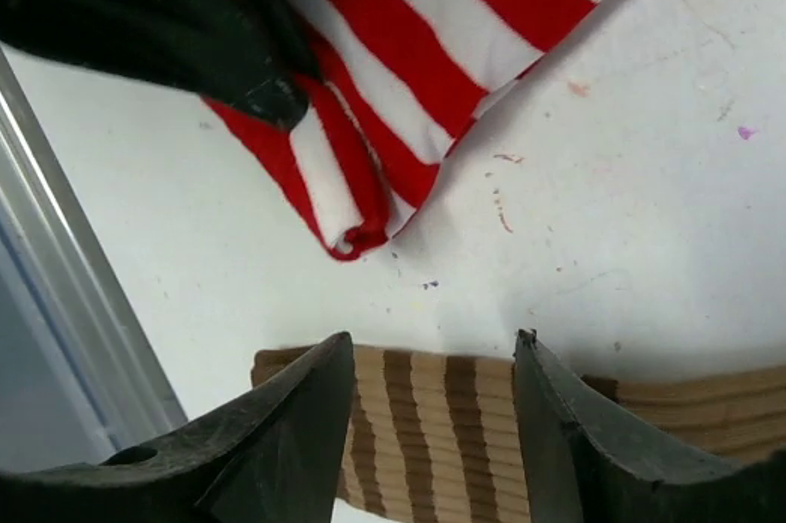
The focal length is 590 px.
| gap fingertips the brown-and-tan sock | 3.2 inches |
